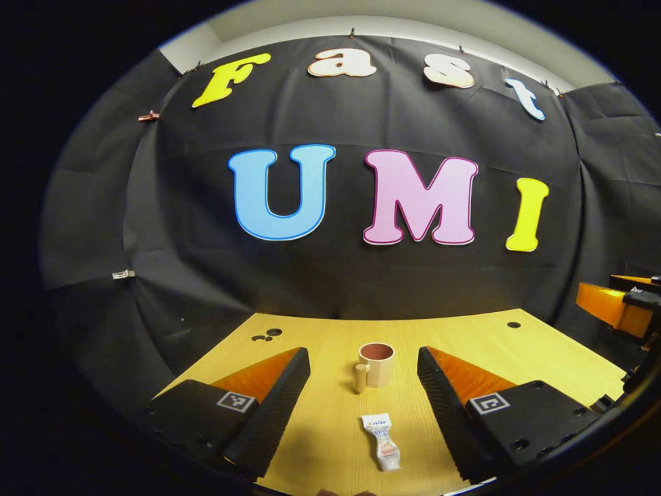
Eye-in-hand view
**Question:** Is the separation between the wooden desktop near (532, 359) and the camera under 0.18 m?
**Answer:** No.

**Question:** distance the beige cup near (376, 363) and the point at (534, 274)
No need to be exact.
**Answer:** 0.74 m.

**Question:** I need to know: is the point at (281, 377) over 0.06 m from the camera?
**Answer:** Yes.

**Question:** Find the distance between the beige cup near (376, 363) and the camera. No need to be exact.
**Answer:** 0.38 m.

